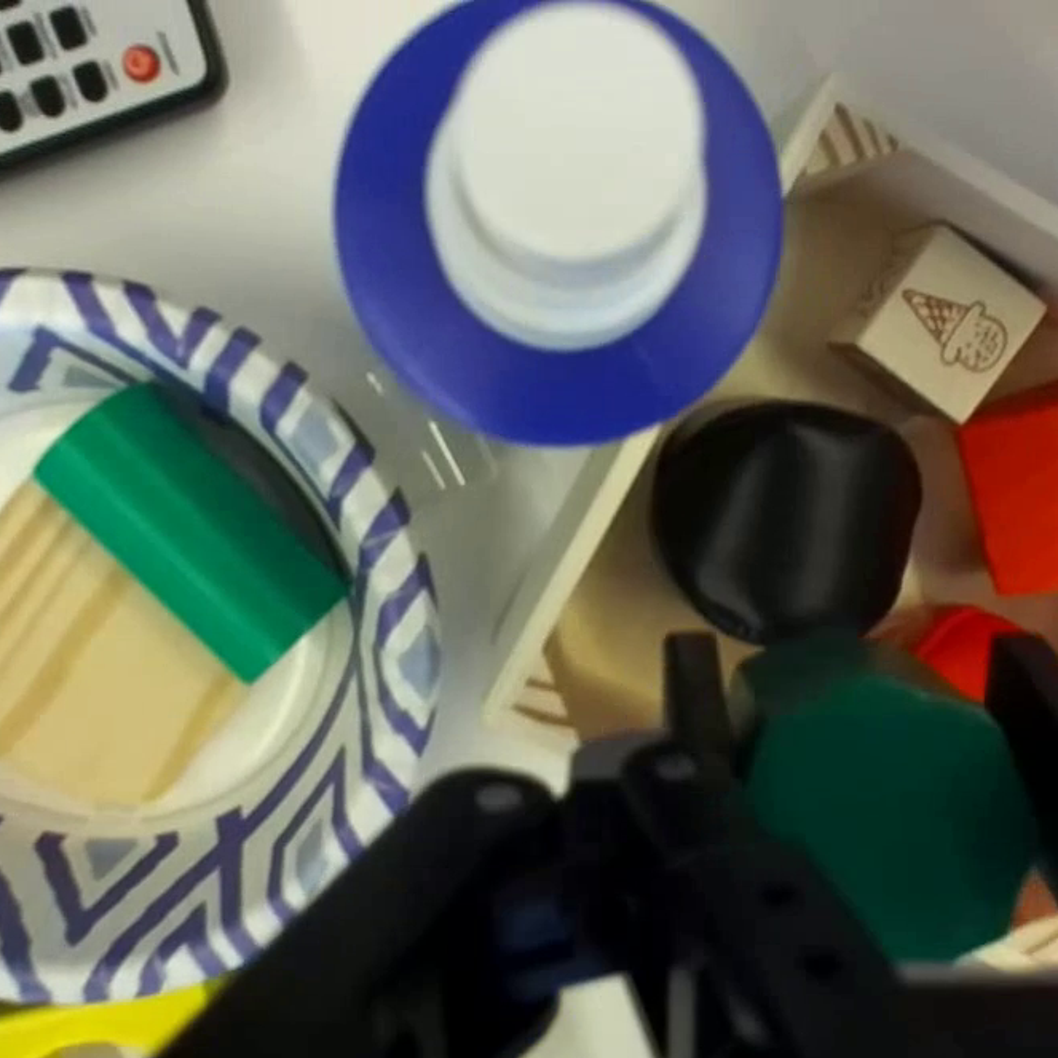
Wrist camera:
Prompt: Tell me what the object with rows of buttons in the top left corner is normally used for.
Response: It is a remote control, normally used to operate an electronic device from a distance.

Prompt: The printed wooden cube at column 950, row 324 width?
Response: 0.032 metres

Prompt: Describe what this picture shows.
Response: A black gripper holds a dark green object over an open box of assorted items, beside a patterned bowl with blocks in it, a blue bottle with a white cap and part of a remote control on a white surface.

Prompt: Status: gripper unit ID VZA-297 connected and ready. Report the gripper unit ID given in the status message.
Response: The gripper unit ID is VZA-297.

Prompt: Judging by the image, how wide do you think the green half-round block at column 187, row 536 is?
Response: 0.030 metres

